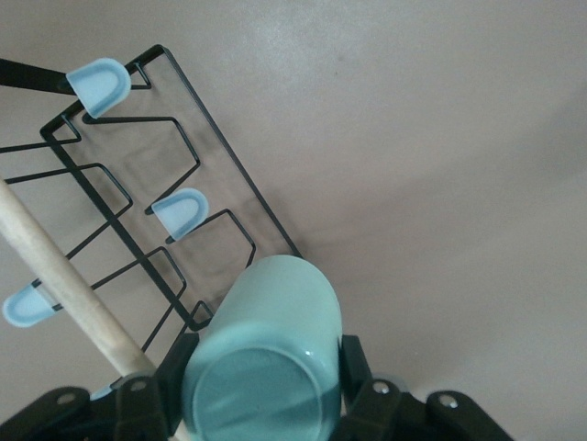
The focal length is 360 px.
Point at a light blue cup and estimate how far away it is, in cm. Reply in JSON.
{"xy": [261, 376], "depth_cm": 11.7}
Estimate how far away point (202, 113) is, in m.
0.30
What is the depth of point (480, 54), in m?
0.29
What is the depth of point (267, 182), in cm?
31.8
